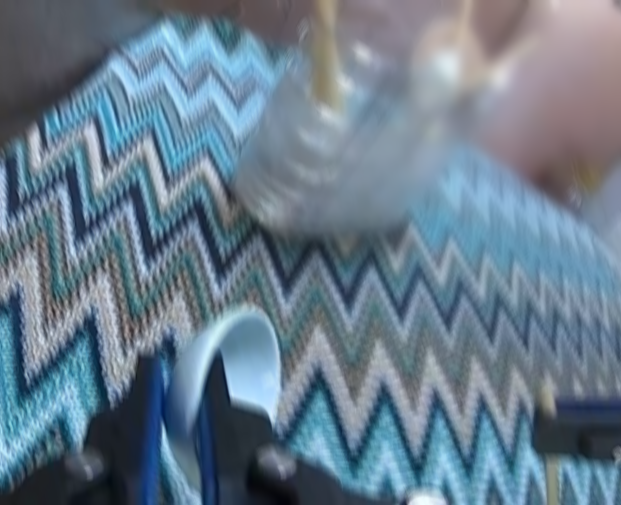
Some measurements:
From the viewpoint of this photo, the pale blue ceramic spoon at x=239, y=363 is 13 cm away.
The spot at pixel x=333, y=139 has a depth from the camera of 25 cm.
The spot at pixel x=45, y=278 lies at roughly 21 cm from the camera.
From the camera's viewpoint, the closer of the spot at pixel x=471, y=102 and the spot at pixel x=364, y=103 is the spot at pixel x=364, y=103.
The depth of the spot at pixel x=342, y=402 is 25 cm.
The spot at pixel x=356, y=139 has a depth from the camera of 25 cm.
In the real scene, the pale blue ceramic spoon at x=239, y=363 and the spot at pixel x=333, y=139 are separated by 15 cm, point to point.
